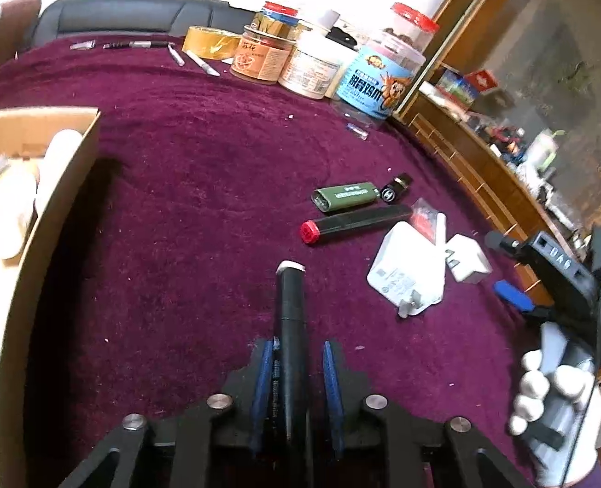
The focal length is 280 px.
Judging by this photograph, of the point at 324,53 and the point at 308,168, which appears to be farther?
the point at 324,53

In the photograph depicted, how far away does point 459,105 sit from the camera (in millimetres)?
1050

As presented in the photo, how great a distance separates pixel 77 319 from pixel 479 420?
25.6 centimetres

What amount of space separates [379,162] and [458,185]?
0.533 feet

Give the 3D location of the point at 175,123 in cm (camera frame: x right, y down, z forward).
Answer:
(-11.0, -11.1, 21.9)

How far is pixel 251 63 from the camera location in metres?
0.355

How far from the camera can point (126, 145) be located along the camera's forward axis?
0.176 meters

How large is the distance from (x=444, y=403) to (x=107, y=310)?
20.0 cm

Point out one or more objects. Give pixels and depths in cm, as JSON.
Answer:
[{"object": "cardboard box", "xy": [60, 205], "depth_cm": 9.8}, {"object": "tape roll", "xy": [212, 42], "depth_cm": 38.4}, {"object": "red cap", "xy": [310, 232], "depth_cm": 17.8}, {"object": "green lighter", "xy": [342, 195], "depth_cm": 22.4}, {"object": "small white charger", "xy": [469, 260], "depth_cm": 24.2}, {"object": "large white charger", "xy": [407, 269], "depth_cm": 17.2}]

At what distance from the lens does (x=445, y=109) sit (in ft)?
3.473

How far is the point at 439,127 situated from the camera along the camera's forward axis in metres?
1.089

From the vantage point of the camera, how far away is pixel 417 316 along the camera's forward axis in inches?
7.34

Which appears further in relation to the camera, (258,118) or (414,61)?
(414,61)

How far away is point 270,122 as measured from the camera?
0.959 ft

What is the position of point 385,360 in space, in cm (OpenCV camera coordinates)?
(5.0, 6.7, 15.0)

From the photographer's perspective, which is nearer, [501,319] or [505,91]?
[501,319]

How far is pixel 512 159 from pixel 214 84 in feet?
3.296

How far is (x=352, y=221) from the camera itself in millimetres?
204
